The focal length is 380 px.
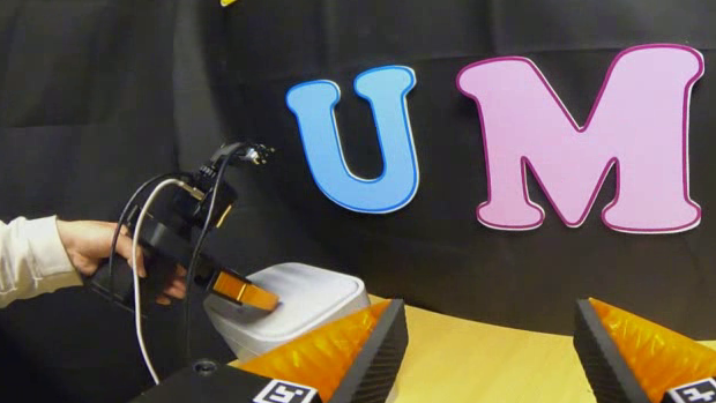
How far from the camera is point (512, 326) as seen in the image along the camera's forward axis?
2.250ft

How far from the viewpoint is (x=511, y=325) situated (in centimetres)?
68.5

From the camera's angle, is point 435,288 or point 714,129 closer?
point 714,129

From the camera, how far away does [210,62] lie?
37.92 inches

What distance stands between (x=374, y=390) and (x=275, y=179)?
0.89 m

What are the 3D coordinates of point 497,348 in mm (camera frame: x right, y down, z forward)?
(241, 337, 633)

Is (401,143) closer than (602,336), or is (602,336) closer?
(602,336)

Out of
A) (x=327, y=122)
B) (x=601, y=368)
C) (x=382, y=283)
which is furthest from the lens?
(x=382, y=283)

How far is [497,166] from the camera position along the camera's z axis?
1.722 feet

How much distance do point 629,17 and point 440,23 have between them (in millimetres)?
290

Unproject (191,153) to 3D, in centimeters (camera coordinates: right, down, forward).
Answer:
(-50.4, -13.1, 99.4)

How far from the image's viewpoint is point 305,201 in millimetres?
906

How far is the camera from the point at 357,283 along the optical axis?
0.53 metres

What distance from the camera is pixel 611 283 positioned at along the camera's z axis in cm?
48.7

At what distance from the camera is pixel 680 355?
0.234ft

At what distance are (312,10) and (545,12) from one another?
1.550 ft

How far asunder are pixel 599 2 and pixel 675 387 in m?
0.49

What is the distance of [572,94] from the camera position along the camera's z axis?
0.40 metres

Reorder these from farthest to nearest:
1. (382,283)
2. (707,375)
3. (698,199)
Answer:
(382,283)
(698,199)
(707,375)

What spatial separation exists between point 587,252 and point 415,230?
32.7 cm

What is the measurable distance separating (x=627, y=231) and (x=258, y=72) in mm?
868

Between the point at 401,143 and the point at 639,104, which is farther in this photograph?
the point at 401,143

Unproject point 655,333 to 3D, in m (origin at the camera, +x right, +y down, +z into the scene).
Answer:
(0.093, 0.058, 0.088)
